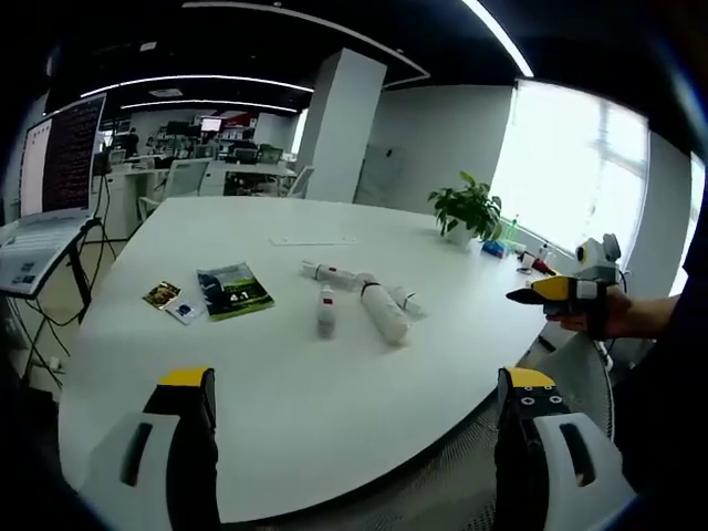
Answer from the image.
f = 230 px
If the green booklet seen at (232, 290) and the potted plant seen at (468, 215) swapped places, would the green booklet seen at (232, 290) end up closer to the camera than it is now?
No
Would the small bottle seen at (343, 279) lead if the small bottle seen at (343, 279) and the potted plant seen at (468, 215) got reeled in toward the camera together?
Yes
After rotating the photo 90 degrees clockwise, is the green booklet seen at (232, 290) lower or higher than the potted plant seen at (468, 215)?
Higher
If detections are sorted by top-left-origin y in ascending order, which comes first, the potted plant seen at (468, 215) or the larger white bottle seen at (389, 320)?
The potted plant
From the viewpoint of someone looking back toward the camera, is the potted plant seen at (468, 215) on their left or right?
Left
